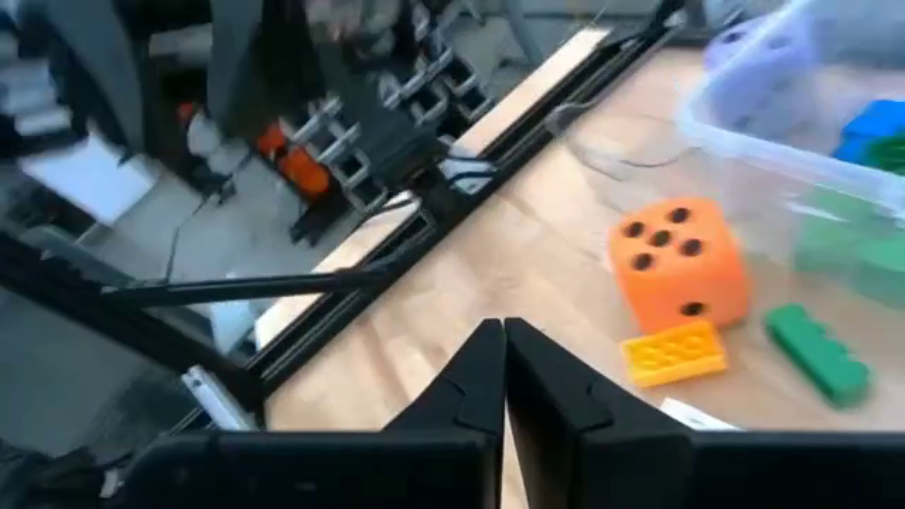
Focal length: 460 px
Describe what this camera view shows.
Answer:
A black gripper reaches over a light wooden work surface with colourful objects on it, including a large die, small bumpy blocks and a clear plastic bin. Black metal rails run along the edge of the surface. Beyond them is a blurry, cluttered floor area with dark equipment.
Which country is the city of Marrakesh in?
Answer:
Marrakesh is in Morocco.
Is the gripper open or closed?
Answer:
It looks closed.
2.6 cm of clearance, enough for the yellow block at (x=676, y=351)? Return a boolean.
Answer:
False
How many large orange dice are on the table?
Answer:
There is one large orange die.
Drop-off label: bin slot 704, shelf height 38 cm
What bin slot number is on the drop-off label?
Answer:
Slot 704.
